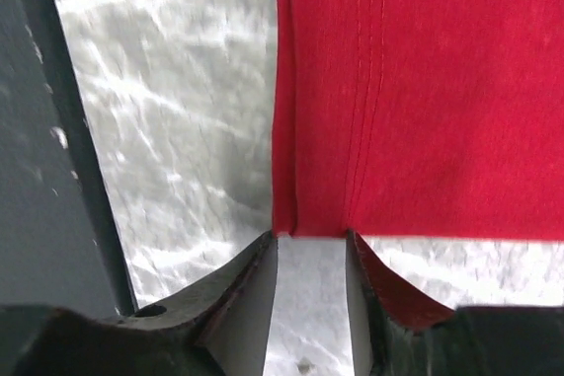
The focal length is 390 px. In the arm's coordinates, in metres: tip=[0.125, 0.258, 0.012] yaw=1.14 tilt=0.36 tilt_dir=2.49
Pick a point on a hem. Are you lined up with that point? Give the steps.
Hem: at (331, 115)
Going straight down, the gripper lands at: (310, 240)
Gap right in the image ≈ 0.007 m
Gap up in the image ≈ 0.049 m
Image right, in the arm's axes = (cos(yaw), sin(yaw)) = (cos(1.14), sin(1.14)) = (0.418, 0.909)
Image up, in the arm's axes = (-sin(yaw), cos(yaw)) = (-0.909, 0.418)
Move = gap right × image right + gap up × image up = 0.007 × (0.418, 0.909) + 0.049 × (-0.909, 0.418) = (-0.042, 0.027) m
New position = tip + move = (0.125, 0.258) + (-0.042, 0.027) = (0.083, 0.285) m
Distance to move = √((-0.042)² + 0.027²) = 0.050 m
Lined up (within 0.02 m)? 0.050 ≥ 0.02, so no
